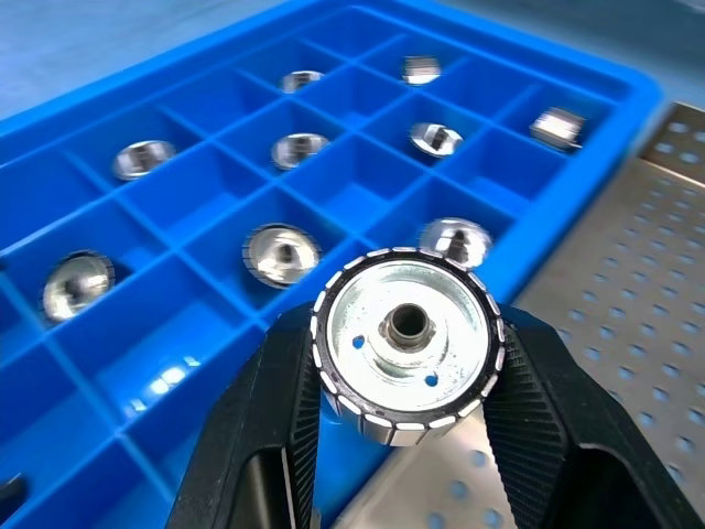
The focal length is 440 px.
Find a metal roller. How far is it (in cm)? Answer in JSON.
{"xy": [405, 345], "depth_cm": 8.1}
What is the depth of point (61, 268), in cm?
19.0
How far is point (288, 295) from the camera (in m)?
0.18
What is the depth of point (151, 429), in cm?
14.9
